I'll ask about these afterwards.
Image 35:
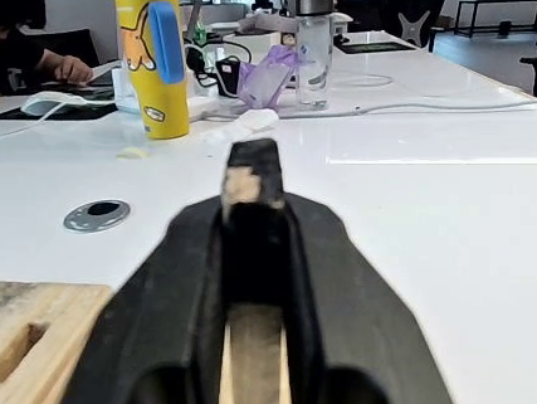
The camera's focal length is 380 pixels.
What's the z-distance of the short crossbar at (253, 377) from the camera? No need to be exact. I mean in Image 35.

Roughly 90 mm.

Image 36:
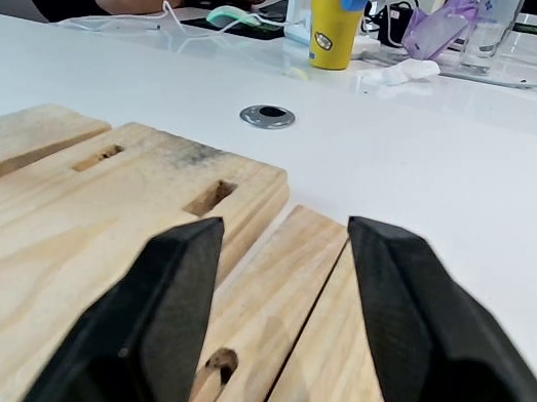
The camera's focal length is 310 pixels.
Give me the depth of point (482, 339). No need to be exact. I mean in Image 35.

Roughly 205 mm.

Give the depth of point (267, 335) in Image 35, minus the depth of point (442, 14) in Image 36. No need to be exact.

-443 mm.

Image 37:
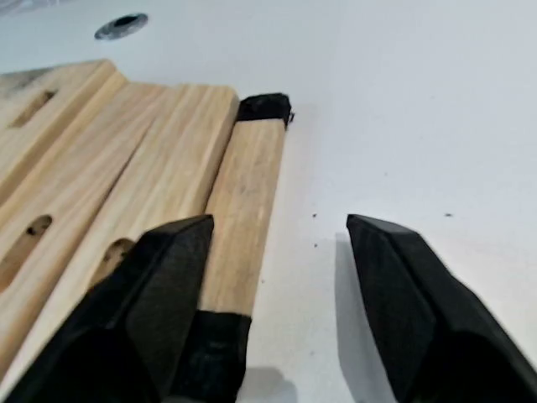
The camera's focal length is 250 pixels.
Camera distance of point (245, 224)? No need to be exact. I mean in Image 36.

Roughly 168 mm.

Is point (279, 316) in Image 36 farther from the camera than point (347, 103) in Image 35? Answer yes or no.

No.

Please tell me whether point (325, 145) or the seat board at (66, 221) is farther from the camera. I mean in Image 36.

Point (325, 145).

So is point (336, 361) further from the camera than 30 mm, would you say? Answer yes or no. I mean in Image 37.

Yes.

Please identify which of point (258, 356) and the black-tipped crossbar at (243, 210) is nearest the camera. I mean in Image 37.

Point (258, 356).

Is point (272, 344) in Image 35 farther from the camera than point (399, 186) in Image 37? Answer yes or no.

No.

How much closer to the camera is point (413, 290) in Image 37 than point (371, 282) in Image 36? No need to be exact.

22 mm.

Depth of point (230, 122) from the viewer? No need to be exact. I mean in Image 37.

Roughly 130 mm.

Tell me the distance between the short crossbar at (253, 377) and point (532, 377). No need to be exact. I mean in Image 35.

Roughly 160 mm.

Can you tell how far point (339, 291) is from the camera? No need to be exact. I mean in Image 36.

Roughly 138 mm.

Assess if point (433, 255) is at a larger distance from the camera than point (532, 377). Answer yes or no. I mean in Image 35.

Yes.

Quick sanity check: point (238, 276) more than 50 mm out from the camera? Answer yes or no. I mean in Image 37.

Yes.

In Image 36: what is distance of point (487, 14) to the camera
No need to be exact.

Roughly 508 mm.

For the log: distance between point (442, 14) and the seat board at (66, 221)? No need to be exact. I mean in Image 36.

Roughly 626 mm.

